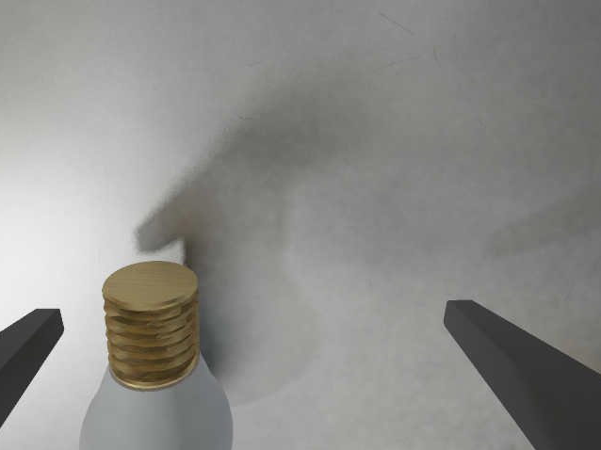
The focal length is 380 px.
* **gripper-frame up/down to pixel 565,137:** 2 inches up
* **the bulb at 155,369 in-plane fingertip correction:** 1 inch to the left, 0 inches down
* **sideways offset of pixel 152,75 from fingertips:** 1 inch to the left
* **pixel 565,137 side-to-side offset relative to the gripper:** 3 inches to the right
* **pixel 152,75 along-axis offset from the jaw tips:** 1 inch
